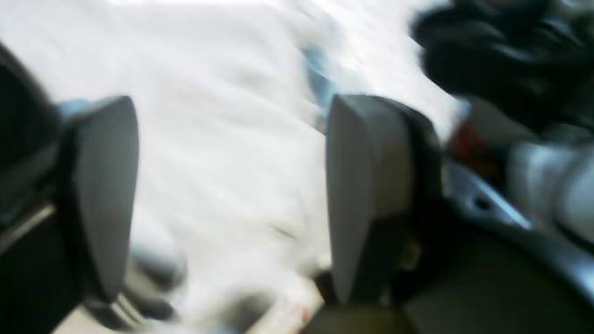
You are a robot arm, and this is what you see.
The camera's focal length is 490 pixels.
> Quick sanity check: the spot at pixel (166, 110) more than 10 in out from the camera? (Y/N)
N
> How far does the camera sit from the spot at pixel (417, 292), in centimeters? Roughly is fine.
around 9 cm
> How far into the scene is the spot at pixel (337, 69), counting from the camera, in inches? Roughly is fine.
around 14 in
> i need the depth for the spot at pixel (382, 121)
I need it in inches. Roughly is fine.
around 4 in
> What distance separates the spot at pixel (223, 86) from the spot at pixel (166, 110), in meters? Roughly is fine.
around 0.04 m
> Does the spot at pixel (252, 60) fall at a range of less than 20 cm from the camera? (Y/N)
N
